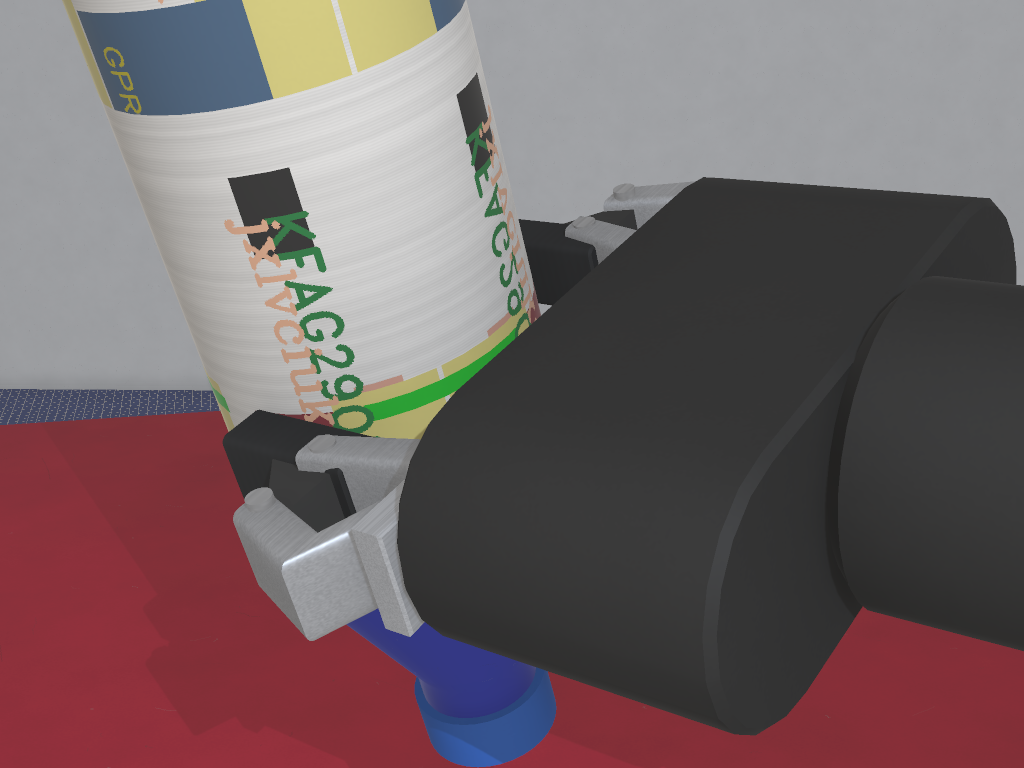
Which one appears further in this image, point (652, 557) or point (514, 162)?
point (514, 162)

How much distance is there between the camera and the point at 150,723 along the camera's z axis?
1.653 ft

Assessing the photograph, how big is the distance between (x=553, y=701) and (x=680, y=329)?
0.444 feet

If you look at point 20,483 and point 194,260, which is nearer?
point 194,260

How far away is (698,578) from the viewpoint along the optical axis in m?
0.172

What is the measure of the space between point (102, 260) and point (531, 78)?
3.370 feet

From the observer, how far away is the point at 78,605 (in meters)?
0.590

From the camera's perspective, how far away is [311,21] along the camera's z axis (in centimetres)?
20.8

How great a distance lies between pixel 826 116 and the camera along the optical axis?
9.808ft

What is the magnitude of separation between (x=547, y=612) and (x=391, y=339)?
65 millimetres

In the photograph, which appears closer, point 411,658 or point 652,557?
point 652,557

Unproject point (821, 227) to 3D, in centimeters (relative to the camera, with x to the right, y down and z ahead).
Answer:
(5.0, -2.5, 22.6)

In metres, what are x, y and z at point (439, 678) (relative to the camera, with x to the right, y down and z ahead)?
(-0.015, 0.062, 0.294)

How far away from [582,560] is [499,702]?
0.129 meters

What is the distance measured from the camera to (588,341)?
0.211m

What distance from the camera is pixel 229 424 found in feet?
0.854

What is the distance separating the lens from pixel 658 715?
510 mm
